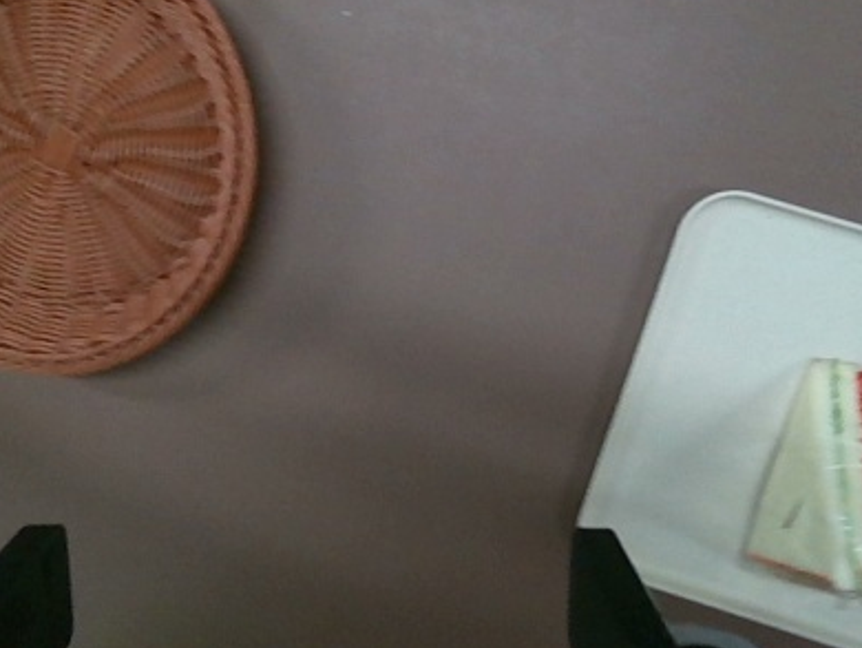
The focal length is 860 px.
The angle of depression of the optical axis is 78°.
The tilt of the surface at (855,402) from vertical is 42°.
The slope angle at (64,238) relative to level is 2°.
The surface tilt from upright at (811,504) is 8°.
